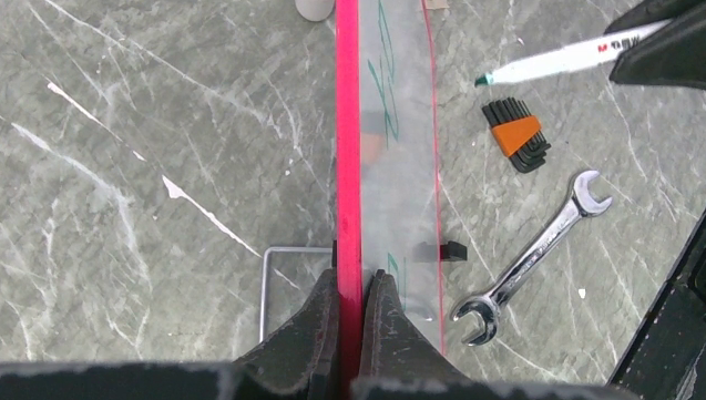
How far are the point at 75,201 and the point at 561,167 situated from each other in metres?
0.44

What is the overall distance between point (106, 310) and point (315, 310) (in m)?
0.32

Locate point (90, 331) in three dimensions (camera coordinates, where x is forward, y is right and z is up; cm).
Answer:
(36.0, -19.4, -9.8)

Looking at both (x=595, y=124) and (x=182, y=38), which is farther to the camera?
(x=595, y=124)

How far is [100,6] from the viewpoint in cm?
41.0

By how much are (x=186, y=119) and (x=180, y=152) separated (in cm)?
2.9

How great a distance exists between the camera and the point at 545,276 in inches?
17.65

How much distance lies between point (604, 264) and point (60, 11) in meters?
0.54

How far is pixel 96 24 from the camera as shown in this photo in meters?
0.41

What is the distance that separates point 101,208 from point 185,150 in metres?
0.08

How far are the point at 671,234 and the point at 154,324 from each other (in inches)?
20.16

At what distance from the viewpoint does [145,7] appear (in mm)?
417

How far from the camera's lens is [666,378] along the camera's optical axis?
1.482 feet

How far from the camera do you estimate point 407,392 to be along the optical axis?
0.105 feet

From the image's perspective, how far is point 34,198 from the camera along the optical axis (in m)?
0.37

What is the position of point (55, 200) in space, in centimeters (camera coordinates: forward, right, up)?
(37.4, -22.4, 0.0)

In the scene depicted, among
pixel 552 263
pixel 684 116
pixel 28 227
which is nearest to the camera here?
pixel 28 227

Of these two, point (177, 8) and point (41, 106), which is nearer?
point (41, 106)

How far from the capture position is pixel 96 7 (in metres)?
0.41

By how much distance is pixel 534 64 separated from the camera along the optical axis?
171 millimetres

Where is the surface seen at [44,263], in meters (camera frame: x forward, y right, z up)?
(0.364, -0.227, -0.047)

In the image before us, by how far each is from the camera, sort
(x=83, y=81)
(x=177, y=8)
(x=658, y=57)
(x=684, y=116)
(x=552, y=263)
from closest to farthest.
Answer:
(x=658, y=57)
(x=83, y=81)
(x=177, y=8)
(x=552, y=263)
(x=684, y=116)
